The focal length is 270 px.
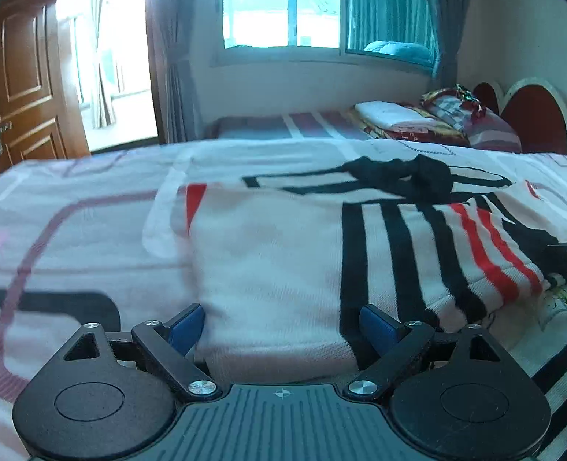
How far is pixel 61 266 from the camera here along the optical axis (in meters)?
0.169

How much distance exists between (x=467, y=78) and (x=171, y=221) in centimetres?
243.6

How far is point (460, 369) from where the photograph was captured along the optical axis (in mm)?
60

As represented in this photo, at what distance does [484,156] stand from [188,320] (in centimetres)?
54.3

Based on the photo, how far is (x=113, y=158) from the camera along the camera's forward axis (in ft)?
1.115

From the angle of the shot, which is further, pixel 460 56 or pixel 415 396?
pixel 460 56

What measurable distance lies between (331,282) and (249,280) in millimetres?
50

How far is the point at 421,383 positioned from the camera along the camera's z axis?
59mm

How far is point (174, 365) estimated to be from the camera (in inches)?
2.78

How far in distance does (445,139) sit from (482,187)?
3.682 feet

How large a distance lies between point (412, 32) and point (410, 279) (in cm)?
359.1

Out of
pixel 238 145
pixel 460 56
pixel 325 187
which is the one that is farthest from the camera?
pixel 460 56

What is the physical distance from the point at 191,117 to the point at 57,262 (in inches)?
60.83

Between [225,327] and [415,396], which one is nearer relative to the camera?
[415,396]

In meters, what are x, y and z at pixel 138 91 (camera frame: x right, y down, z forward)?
(-1.768, -1.728, 2.696)

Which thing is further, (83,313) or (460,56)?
(460,56)

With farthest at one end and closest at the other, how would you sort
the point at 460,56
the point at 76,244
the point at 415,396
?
the point at 460,56 → the point at 76,244 → the point at 415,396

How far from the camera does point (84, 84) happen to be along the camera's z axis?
2.380m

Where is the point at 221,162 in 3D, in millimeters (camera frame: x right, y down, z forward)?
(-72, -79, 307)

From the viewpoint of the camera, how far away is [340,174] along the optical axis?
0.925 feet

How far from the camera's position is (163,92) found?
4.531 ft

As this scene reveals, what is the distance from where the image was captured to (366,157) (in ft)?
1.043

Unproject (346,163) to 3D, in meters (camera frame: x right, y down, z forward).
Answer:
(0.071, -0.076, 0.299)
